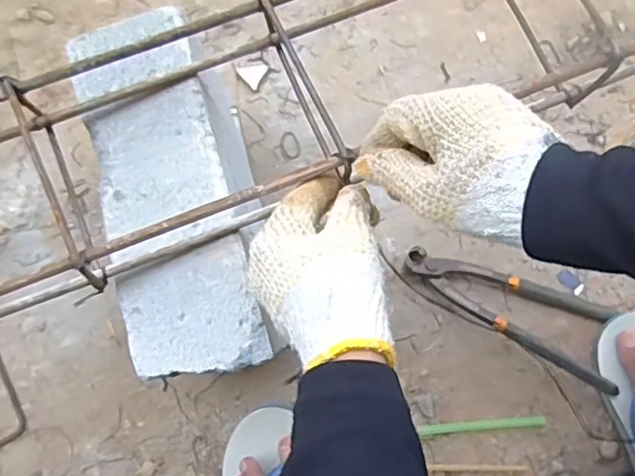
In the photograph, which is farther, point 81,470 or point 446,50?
point 446,50

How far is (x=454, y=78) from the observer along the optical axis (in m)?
0.697

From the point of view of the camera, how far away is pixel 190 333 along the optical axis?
430 mm

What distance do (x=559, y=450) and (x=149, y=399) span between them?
394 mm

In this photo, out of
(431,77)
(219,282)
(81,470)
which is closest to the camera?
(219,282)

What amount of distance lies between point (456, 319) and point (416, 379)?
0.073 meters

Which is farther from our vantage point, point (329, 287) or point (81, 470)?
point (81, 470)

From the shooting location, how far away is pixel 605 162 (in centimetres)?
29.3

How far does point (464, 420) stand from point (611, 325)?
0.550 feet

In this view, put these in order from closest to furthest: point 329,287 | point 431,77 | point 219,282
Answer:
point 329,287 → point 219,282 → point 431,77

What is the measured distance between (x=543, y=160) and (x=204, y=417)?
1.372ft

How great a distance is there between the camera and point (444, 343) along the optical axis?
1.997 ft

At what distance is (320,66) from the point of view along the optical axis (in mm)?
699

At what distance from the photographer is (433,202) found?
0.325m

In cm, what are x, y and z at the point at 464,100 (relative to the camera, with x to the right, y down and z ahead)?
(7.6, -7.2, 31.6)

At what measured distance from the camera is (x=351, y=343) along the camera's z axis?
1.010 ft

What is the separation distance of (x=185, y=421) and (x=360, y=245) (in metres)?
0.337

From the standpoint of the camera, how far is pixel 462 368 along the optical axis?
0.604 m

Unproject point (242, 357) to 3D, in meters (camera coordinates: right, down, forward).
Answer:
(-0.053, 0.084, 0.428)

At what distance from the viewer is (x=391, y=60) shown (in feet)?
2.297

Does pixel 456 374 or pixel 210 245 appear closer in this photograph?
pixel 210 245

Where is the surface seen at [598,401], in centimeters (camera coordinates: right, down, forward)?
(26.8, 15.7, 58.3)
